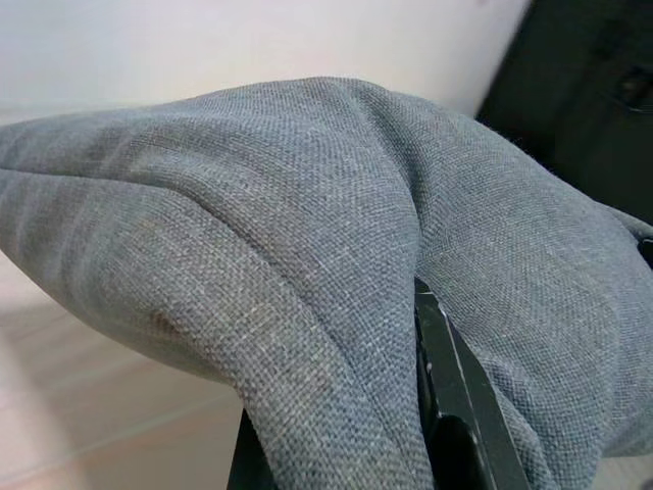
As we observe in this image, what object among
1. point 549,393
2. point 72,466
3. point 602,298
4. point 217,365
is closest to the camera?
point 217,365

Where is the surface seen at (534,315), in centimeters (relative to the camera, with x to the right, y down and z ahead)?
(4.8, 1.7, 9.5)

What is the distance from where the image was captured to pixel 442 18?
994mm

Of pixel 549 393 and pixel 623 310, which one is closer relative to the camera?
pixel 549 393

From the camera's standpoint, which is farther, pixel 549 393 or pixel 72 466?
pixel 72 466

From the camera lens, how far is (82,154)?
0.374 feet

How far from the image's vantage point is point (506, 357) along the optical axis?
0.088 metres

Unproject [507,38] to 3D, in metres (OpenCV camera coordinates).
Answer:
(0.486, -0.558, 1.115)

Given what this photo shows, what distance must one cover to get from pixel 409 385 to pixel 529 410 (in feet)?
0.110

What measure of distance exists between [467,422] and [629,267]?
0.099m

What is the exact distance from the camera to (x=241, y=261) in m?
0.066

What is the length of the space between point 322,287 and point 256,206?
0.061 ft

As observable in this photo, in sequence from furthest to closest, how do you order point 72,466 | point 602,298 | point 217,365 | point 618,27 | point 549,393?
point 618,27
point 72,466
point 602,298
point 549,393
point 217,365

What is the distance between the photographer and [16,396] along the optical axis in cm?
39.0

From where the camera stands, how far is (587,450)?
8.1 centimetres

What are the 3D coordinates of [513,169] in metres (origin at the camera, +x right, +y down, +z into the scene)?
(0.059, -0.024, 0.132)

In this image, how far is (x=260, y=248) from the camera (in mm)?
67

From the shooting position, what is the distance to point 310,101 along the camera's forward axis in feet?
0.371

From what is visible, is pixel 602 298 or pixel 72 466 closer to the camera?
pixel 602 298

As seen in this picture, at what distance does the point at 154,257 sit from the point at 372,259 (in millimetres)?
37

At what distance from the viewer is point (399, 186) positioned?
0.096 meters

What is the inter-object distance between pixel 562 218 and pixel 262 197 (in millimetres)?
99
